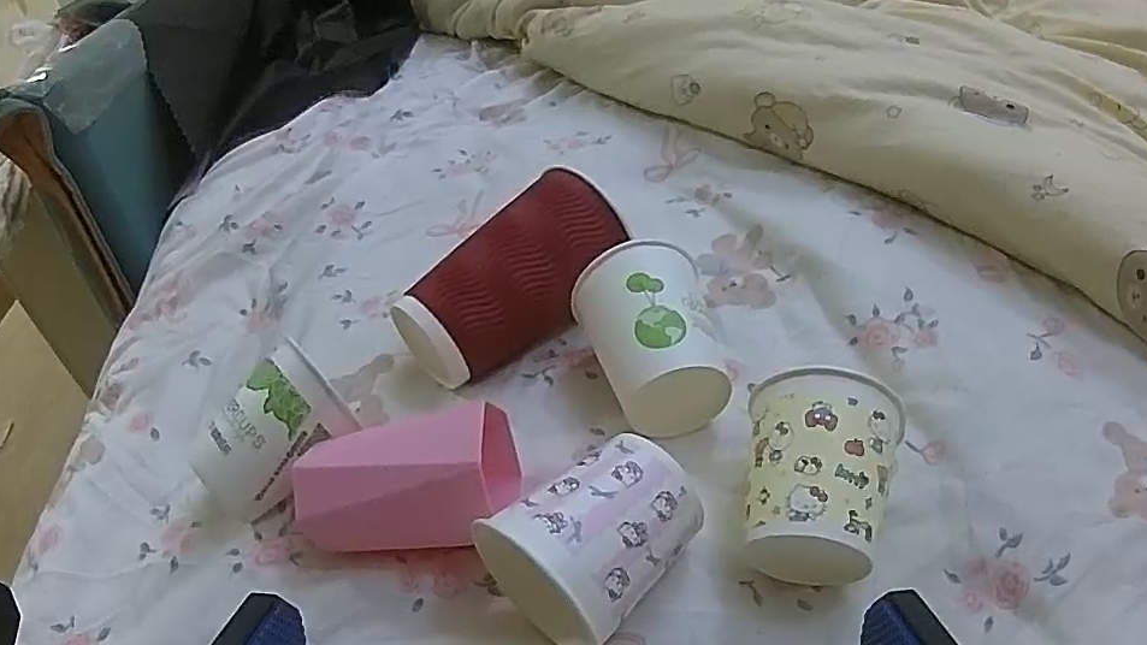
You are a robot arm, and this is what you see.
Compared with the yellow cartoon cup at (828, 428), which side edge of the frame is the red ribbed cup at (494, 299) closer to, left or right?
left

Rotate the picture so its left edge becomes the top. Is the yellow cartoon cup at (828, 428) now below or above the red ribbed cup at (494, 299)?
below

